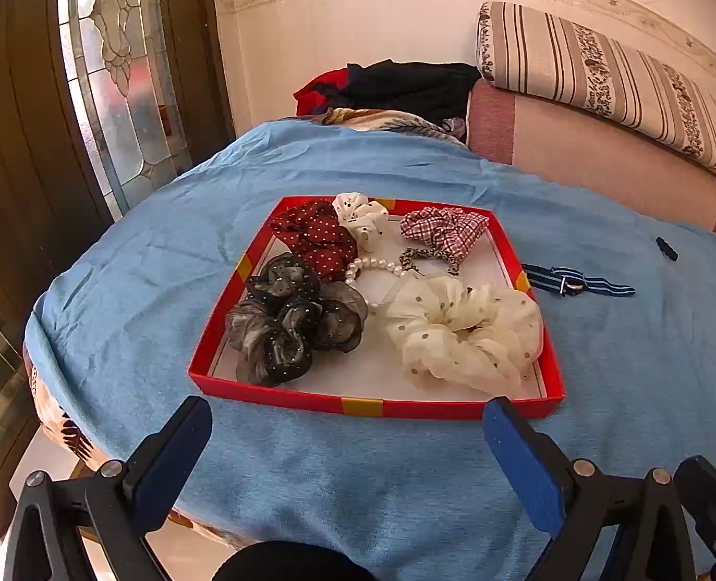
Give me the depth of the point at (x=293, y=178). (Unit: centimeters) Roughly is fine. Answer: 52
The point at (x=153, y=409) vs the point at (x=289, y=158): is the first one farther from the camera? Answer: No.
What's the depth of the point at (x=405, y=368) in this frame? (Unit: centimeters) Roughly is fine. Answer: 21
how far away is the point at (x=276, y=50) from the camera in this shot
(Unit: centimeters) Roughly is fine. Answer: 89
how far away is the point at (x=412, y=486) from the camera in this shot
(Unit: centimeters) Roughly is fine. Answer: 17
please estimate depth for the point at (x=128, y=155)
(Unit: centimeters) Roughly is fine. Answer: 71
